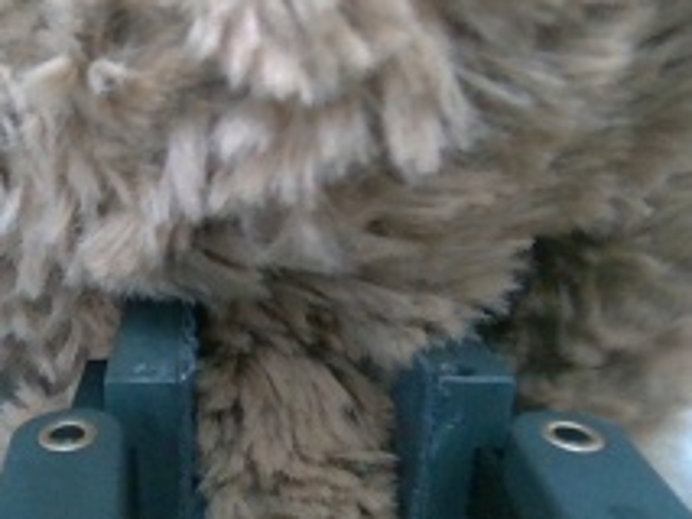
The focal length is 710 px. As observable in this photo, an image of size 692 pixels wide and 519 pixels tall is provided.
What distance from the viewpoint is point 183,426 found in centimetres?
7.1

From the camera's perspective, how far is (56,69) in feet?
0.235

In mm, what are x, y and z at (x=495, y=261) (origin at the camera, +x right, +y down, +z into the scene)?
(16, 0, 84)

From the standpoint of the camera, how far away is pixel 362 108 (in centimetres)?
7.1

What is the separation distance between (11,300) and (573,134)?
0.067 meters

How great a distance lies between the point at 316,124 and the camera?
0.071m

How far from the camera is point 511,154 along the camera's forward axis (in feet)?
0.255

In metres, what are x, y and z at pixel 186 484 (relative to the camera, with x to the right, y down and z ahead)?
(-0.017, 0.024, 0.074)

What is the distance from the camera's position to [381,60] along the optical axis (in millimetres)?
70

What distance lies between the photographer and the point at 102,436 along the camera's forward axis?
2.52 inches

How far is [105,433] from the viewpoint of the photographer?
0.211 ft

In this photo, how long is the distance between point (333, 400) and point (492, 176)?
31mm

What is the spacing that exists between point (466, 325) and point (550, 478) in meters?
0.023

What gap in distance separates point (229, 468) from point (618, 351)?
0.050m

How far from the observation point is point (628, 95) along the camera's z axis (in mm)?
80

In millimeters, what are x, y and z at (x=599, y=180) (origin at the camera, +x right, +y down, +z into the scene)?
(27, -9, 84)

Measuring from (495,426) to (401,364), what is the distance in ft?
0.039
